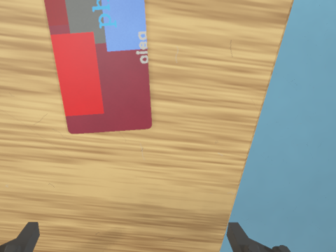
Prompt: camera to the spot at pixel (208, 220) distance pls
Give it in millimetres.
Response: 225 mm

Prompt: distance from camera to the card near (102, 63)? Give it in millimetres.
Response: 172 mm

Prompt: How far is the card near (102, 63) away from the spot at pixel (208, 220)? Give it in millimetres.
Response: 138 mm

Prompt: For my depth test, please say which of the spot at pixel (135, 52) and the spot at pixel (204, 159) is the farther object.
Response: The spot at pixel (204, 159)

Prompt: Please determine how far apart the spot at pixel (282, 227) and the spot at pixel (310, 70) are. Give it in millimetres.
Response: 676 mm

